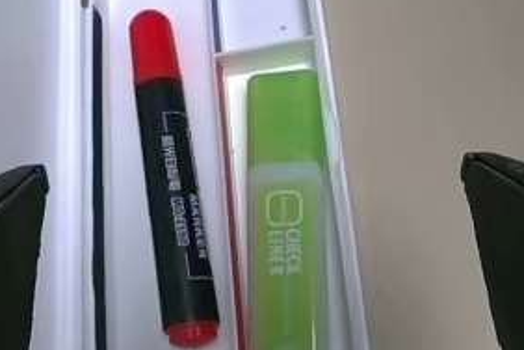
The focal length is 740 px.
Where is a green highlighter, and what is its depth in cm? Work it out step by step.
Pixel: (287, 148)
Endpoints: (249, 240), (326, 240)
Apparent size = 326 − 249 = 77 px
Real size ≈ 2.4 cm
Depth = focal length × real size ÷ apparent size = 740 × 2.4 ÷ 77 = 23.1 cm
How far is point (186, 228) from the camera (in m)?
0.24
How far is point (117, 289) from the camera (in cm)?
24.7
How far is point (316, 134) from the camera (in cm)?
24.3
